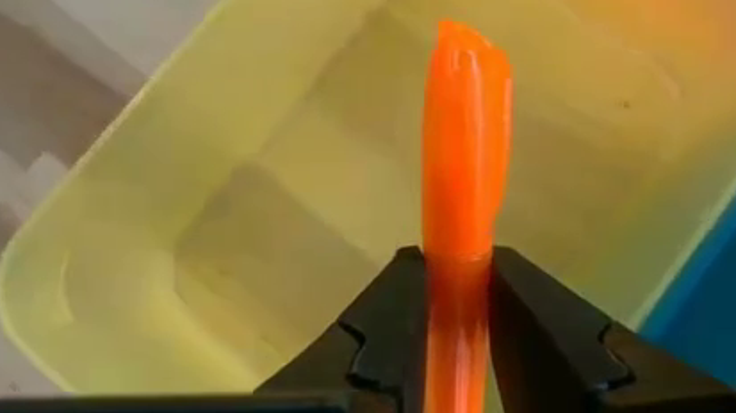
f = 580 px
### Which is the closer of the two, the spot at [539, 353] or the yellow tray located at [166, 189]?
the spot at [539, 353]

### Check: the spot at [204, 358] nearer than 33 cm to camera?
yes

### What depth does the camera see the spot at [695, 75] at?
~18.0 cm

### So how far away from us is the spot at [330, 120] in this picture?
~20.4 cm

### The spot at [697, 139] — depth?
~17.7 cm

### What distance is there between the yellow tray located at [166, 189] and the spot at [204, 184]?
~1.5 cm

